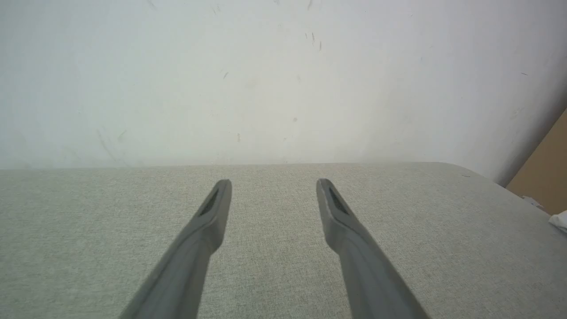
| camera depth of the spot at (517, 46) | 549 mm |
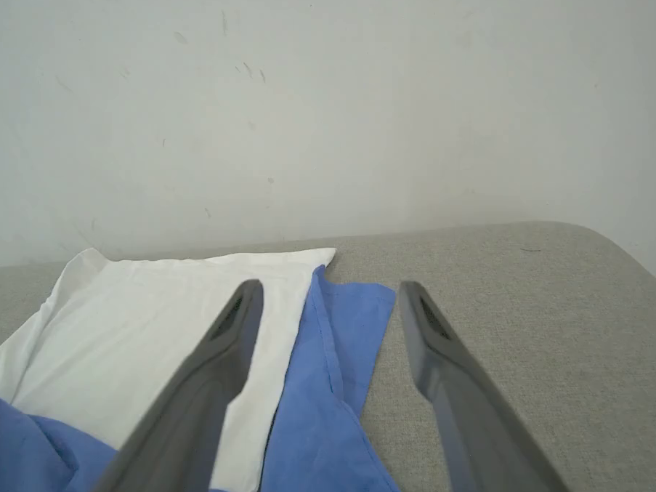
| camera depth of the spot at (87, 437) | 245 mm |
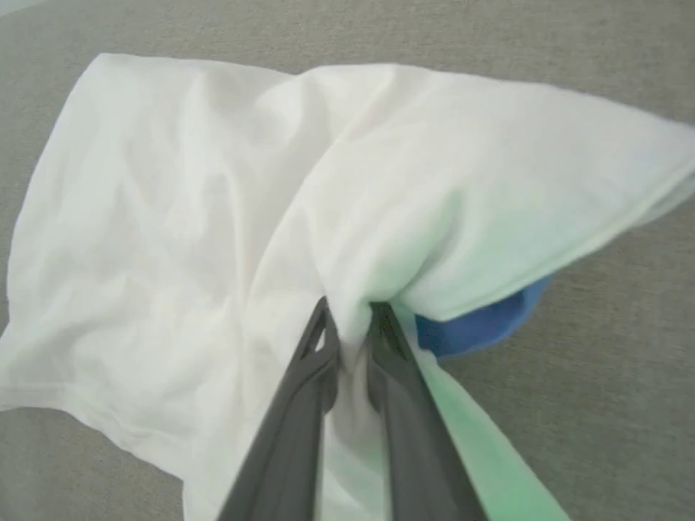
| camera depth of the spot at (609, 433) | 126 mm |
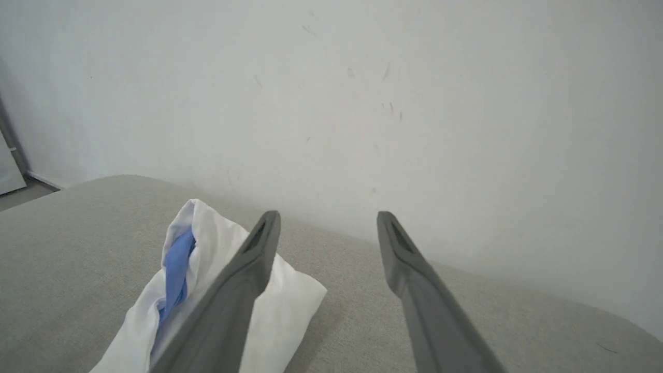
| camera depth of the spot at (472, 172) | 419 mm |
